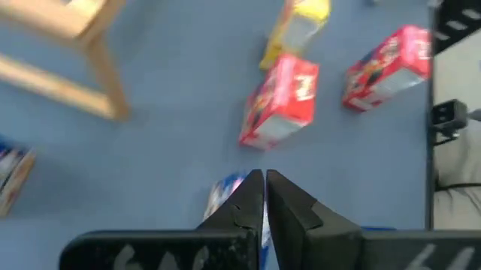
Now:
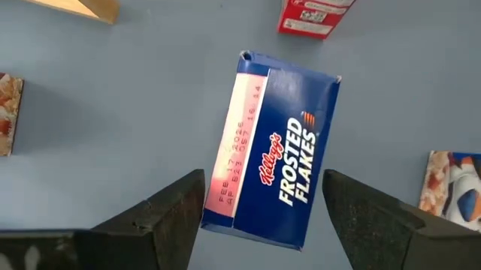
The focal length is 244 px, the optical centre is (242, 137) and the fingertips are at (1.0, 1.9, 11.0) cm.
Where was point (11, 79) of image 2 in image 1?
[30, 156]
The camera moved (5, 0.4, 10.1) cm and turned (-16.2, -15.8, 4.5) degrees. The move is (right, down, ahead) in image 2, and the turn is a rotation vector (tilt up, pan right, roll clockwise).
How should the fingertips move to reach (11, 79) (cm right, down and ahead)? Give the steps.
In image 1: (30, 156)
Lens distortion: small
Without the rotation = (30, 156) rotated by (16.2, 15.8, -4.5) degrees = (125, 100)
Shift in x = 125 - 11 = 114 px
Pixels from centre = 125 - 242 = -117 px
Depth = (focal length * move right - pixels from centre * move ahead) / shift = (244 * 5 - (-117) * 10.1) / 114 = (1220 - (-1181.7)) / 114 = 2401.7 / 114 = 21.1 cm
Right of the camera: about -20.2 cm
Down from the camera: about -5.1 cm
From the fingertips = (right, down, depth) - fingertips = (-20.2, -5.1, 21.1) - (1.0, 1.9, 11.0) = (-21.2, -7.0, 10.1) cm
Between the fingers? no
